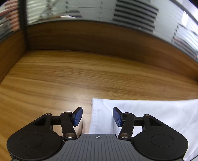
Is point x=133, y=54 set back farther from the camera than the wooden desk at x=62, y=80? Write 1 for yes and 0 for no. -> 1
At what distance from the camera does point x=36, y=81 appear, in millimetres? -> It's about 204 millimetres away.
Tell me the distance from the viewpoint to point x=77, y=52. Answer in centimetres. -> 31.1 centimetres or so.
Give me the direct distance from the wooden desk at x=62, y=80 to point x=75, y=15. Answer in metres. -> Estimated: 0.211 metres.
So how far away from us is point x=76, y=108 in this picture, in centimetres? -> 17.8 centimetres.
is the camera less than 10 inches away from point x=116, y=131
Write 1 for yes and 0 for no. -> 1
